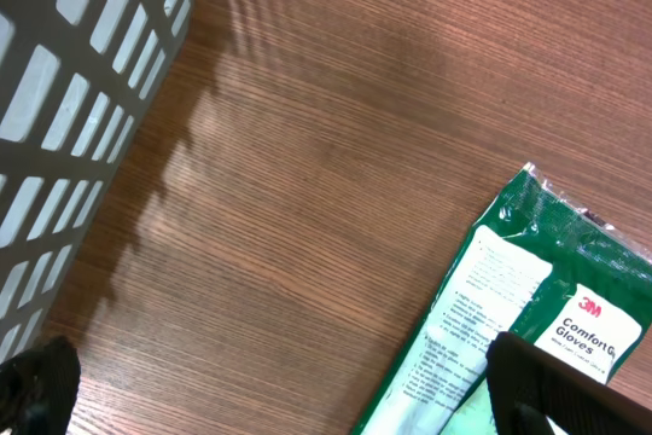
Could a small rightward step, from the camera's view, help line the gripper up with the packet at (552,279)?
yes
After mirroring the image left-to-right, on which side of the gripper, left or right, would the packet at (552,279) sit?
left
